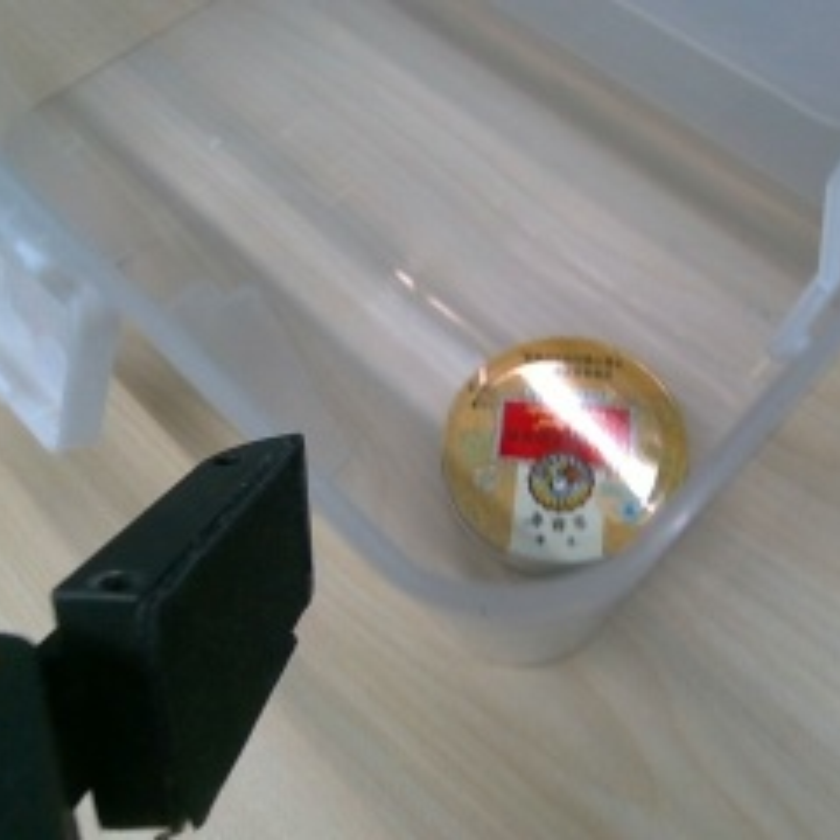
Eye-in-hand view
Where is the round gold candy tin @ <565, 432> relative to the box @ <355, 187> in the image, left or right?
right

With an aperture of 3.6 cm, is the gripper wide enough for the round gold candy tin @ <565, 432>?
no

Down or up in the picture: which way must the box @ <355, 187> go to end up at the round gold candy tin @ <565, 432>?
down

